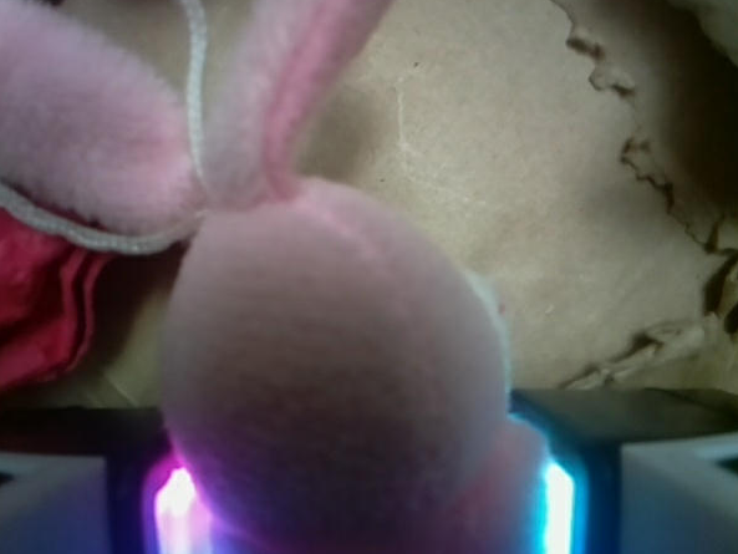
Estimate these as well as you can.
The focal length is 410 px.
<question>Using depth, how far is the surface at x=522, y=290 from the surface at x=651, y=128? Give it in cm. No need to be exact.</question>
<answer>3 centimeters.</answer>
<question>Give me the range from the camera to the surface at x=678, y=335. Give it in cm. No need to be exact.</question>
<answer>6 centimeters.</answer>
<question>Guess how far the surface at x=563, y=339 is from the lens. Give it in cm. No need to be exact.</question>
<answer>6 centimeters.</answer>
